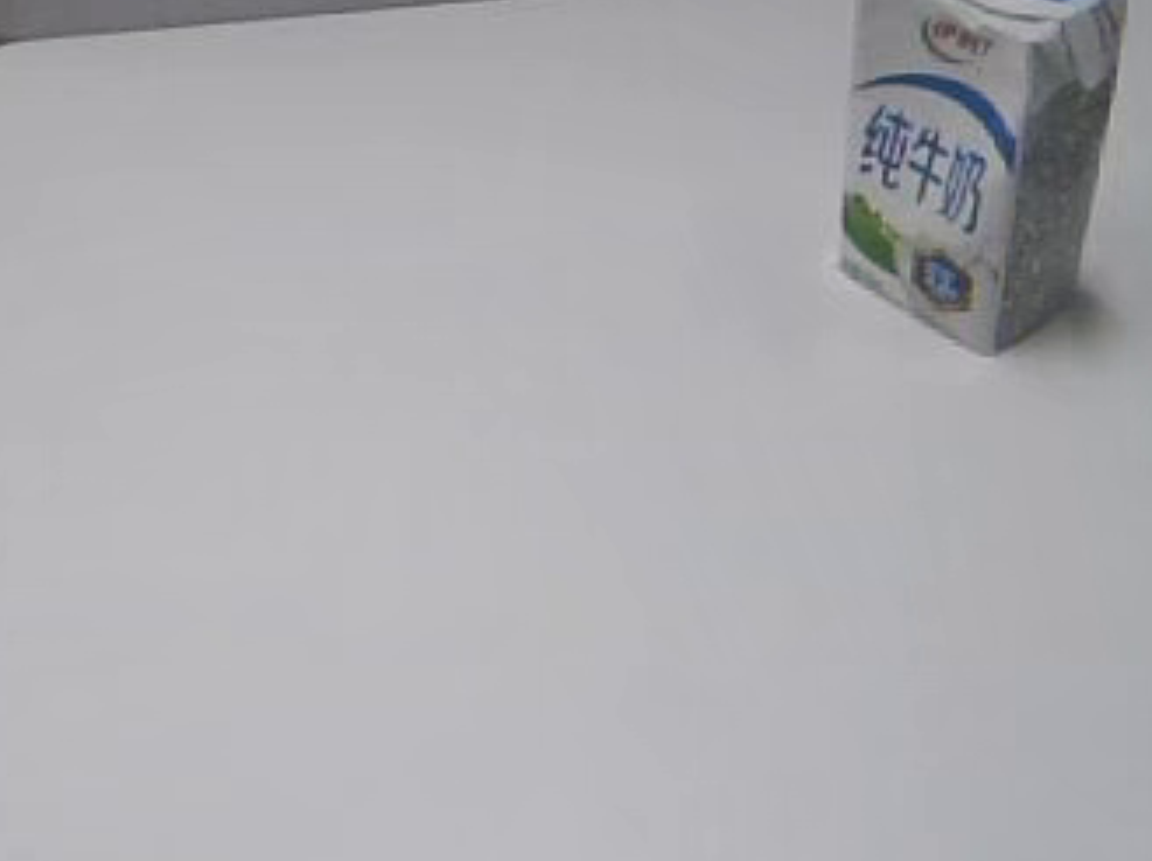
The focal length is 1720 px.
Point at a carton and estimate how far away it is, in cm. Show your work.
Position in the image: (982, 131)
Edge pixels: (848, 115), (1102, 151)
Size in pixels = sqrt((1102 - 848)**2 + (151 - 115)**2) = 257 px
True size ~ 6.7 cm
Distance from the camera = focal length * true size / size in pixels = 1720 * 6.7 / 257 = 44.8 cm
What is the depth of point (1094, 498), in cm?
45.1
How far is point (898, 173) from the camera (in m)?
0.477
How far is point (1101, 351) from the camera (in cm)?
48.8
